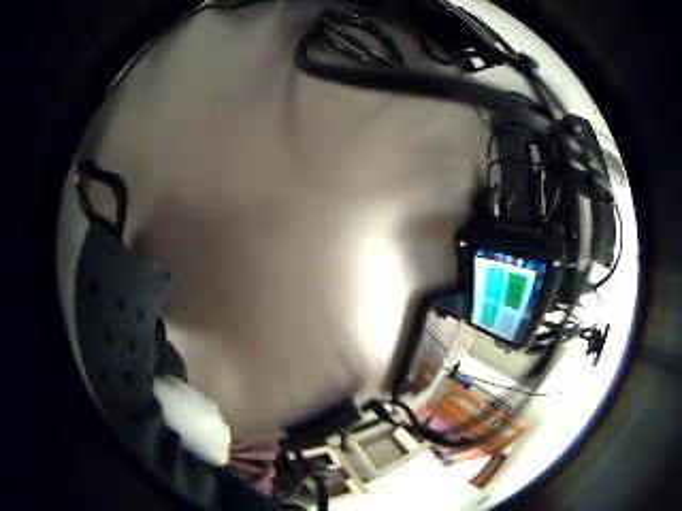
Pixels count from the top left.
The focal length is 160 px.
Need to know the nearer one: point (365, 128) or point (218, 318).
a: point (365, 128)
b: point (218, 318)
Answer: b: point (218, 318)
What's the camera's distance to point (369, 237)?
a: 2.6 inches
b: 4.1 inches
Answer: b: 4.1 inches
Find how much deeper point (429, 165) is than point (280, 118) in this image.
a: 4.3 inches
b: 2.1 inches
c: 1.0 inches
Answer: b: 2.1 inches
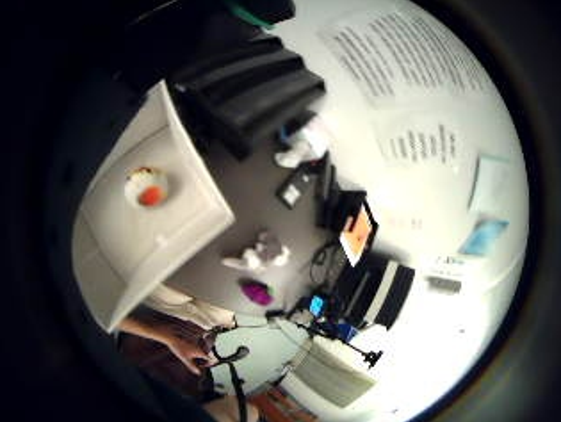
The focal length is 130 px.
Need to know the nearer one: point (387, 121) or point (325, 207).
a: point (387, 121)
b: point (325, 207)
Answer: a: point (387, 121)
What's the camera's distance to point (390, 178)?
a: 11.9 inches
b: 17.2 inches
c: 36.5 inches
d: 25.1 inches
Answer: b: 17.2 inches
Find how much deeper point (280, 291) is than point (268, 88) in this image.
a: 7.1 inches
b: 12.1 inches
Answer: b: 12.1 inches
